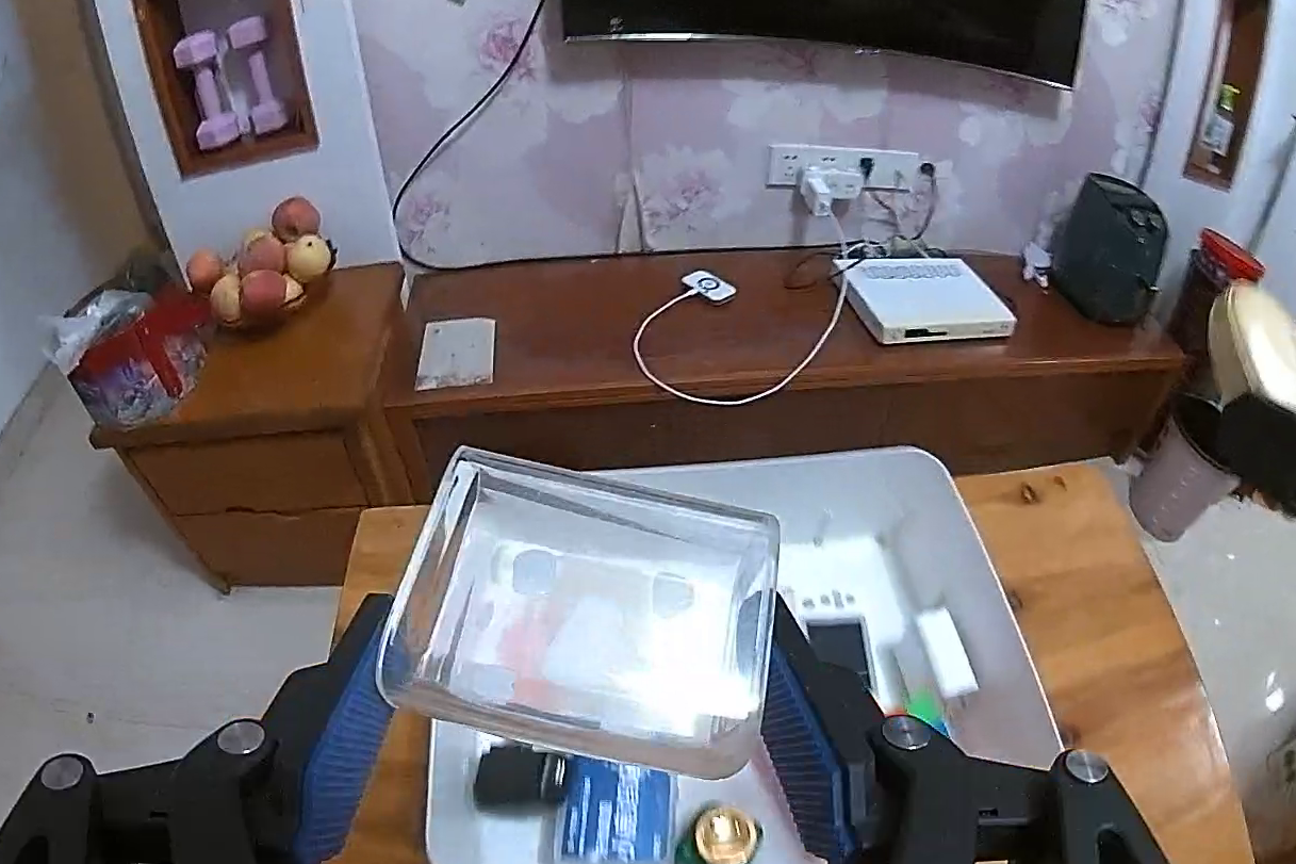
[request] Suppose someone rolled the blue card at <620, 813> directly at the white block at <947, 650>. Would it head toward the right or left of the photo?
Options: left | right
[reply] right
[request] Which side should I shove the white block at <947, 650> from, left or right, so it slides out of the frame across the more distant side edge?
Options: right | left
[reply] right
